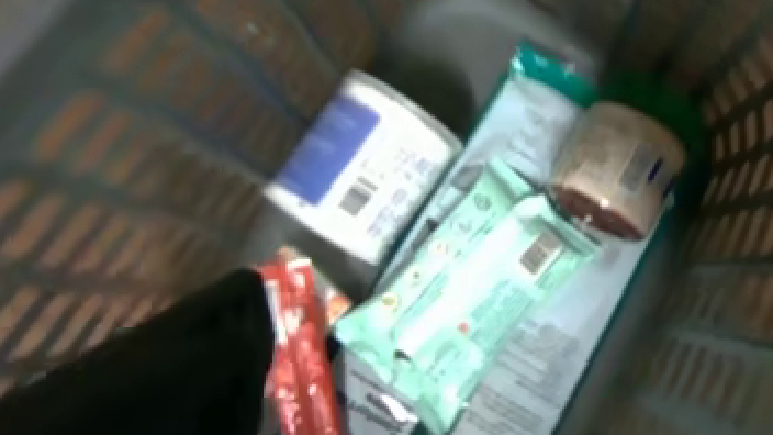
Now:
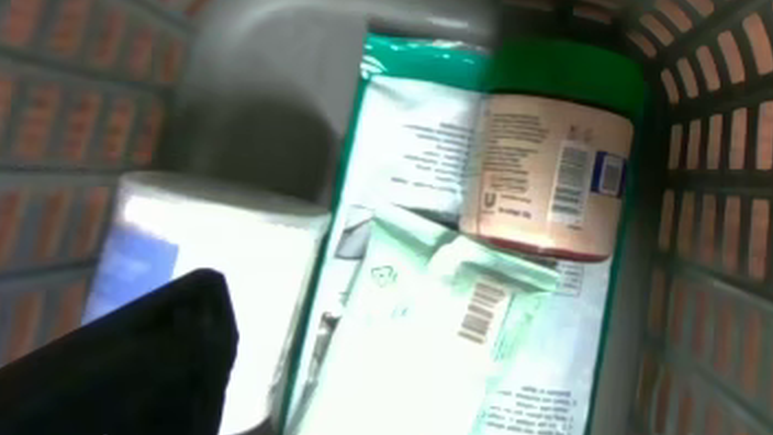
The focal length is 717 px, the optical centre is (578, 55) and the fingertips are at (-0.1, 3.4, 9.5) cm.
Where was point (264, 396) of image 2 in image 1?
[378, 246]
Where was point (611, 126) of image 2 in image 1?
[674, 148]
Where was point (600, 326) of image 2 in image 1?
[617, 301]
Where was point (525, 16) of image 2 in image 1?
[632, 67]
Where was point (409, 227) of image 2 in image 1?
[508, 178]
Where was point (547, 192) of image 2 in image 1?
[619, 169]
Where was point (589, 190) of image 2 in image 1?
[647, 177]
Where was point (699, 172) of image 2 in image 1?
[720, 211]
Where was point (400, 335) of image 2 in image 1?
[480, 245]
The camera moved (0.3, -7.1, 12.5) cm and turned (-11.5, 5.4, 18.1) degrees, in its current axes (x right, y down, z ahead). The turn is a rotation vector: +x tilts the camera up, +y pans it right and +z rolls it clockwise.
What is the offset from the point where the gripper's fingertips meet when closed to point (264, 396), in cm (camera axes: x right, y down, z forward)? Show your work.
Match in image 1: (378, 246)
Lens distortion: small
Without the rotation = (378, 246) rotated by (11.5, -5.4, -18.1) degrees = (361, 165)
Parallax in y = 165 - 396 = -231 px
Pixels from centre = 165 - 55 = 110 px
Depth = (focal length × move down - pixels from centre × move ahead) / parallax = (717 × (-7.1) - 110 × 12.5) / (-231) = (-5090.7 - 1375) / (-231) = -6465.7 / (-231) = 28.0 cm
Right of the camera ≈ -12.4 cm
Down from the camera ≈ 13.5 cm
From the fingertips = (right, down, depth) - fingertips = (-12.4, 13.5, 28.0) - (-0.1, 3.4, 9.5) = (-12.3, 10.1, 18.5) cm
Would the fingertips close on that exact spot? no
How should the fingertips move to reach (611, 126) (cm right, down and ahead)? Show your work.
Match in image 1: (674, 148)
Lens distortion: small
Without the rotation = (674, 148) rotated by (11.5, -5.4, -18.1) degrees = (608, -18)
Parallax in y = -18 - 126 = -144 px
Pixels from centre = -18 - 55 = -73 px
Depth = (focal length × move down - pixels from centre × move ahead) / parallax = (717 × (-7.1) - (-73) × 12.5) / (-144) = (-5090.7 - (-912.5)) / (-144) = -4178.2 / (-144) = 29.0 cm
Right of the camera = (x - centre x) × depth / focal length = (611 - 578) × 29.0 / 717 = 1.3 cm
Down from the camera = (y - centre y) × depth / focal length = (126 - 55) × 29.0 / 717 = 2.9 cm
From the fingertips = (right, down, depth) - fingertips = (1.3, 2.9, 29.0) - (-0.1, 3.4, 9.5) = (1.4, -0.5, 19.5) cm
Would the fingertips close on that exact spot? no
